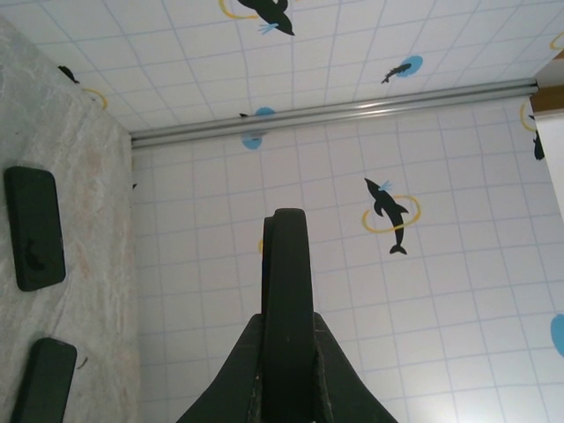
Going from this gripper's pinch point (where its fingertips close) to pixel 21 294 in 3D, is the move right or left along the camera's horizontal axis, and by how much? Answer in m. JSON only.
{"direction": "left", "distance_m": 0.304}

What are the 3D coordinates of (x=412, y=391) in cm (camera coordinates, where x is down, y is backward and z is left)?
(37.0, -71.1, -27.4)

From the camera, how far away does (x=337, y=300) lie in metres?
0.750

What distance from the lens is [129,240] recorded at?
694 mm

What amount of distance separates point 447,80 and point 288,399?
2.813ft

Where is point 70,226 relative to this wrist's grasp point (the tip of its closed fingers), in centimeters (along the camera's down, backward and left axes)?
(-1.3, -41.2, 31.3)

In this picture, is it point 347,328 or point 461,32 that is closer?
point 461,32

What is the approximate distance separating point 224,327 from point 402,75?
0.657 m

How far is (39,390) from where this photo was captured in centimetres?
39.2

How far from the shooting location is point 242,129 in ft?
2.637

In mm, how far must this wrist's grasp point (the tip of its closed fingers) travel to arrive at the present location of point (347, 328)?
692

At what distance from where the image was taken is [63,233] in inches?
19.17

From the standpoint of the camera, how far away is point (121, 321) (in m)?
0.617

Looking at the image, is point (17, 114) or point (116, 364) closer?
point (17, 114)

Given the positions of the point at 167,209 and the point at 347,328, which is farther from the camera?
the point at 167,209

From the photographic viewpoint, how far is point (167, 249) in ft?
2.561

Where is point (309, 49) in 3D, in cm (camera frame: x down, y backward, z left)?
(-28.8, -60.6, -5.1)

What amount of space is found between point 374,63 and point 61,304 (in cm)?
66.8

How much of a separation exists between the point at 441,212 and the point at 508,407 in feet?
1.377

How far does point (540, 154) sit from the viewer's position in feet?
2.610

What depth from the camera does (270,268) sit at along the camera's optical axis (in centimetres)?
9.0

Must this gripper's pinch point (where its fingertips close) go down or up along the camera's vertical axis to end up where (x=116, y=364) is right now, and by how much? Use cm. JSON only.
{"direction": "down", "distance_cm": 22.4}

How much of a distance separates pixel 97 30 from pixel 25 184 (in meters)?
0.251

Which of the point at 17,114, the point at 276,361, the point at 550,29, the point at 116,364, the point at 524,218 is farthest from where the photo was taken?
the point at 524,218

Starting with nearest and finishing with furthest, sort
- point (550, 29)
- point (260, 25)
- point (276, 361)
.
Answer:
1. point (276, 361)
2. point (260, 25)
3. point (550, 29)

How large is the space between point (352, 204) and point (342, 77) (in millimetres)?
275

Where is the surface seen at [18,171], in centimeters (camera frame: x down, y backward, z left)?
(-4.9, -40.4, 31.1)
